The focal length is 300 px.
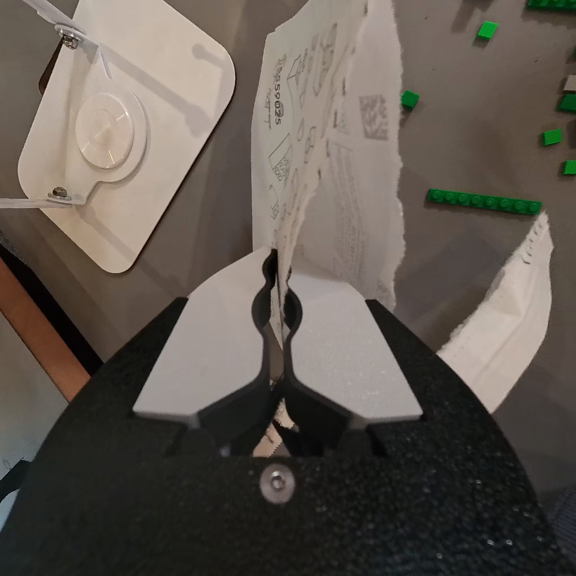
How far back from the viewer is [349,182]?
93 mm

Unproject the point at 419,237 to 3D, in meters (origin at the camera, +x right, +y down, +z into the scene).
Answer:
(0.093, -0.037, 0.220)

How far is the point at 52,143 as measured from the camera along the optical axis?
10.93 inches

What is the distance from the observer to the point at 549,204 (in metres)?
0.197

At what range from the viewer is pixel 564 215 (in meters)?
0.196

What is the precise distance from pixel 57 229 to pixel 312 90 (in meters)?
0.328

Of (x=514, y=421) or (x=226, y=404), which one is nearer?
(x=226, y=404)

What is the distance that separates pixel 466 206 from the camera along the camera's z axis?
0.684 feet

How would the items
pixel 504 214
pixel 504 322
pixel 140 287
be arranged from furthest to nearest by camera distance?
pixel 140 287 → pixel 504 214 → pixel 504 322

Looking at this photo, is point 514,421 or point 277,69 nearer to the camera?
point 277,69

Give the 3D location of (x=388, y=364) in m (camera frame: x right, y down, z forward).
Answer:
(0.024, 0.018, 0.077)

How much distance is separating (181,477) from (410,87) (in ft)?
0.803

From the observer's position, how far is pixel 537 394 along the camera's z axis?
223 mm

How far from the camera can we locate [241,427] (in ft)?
0.245

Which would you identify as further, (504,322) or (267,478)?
(504,322)

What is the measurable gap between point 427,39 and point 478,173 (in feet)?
0.305

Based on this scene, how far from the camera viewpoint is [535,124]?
0.189 m

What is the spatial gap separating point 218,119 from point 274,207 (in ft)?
0.499

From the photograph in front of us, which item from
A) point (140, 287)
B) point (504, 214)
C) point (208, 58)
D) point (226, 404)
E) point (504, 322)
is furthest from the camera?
point (140, 287)

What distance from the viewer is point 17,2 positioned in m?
0.260

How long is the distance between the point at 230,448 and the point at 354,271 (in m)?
0.218

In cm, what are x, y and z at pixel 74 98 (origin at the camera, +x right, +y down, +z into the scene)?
(-19.7, -17.5, 26.0)

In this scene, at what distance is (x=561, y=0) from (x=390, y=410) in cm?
25.2
